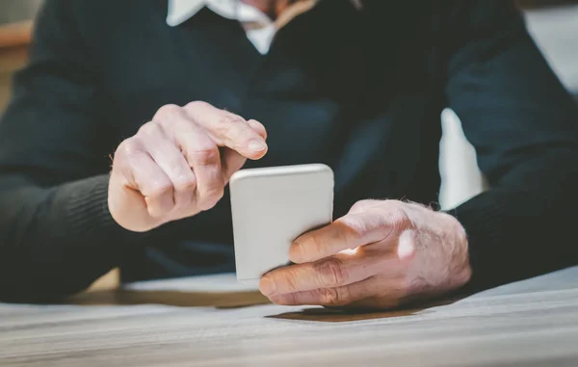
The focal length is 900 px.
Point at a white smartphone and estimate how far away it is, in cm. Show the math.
Position in the image: (275, 213)
Endpoints: (237, 279), (316, 164)
Apparent span = sqrt((316 - 237)^2 + (279 - 164)^2) = 140 px
Actual span: about 9.8 cm
Depth = focal length * actual span / apparent span = 900 * 9.8 / 140 = 63.0 cm
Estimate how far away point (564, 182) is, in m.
0.841
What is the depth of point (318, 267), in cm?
64.9
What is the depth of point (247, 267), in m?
0.651
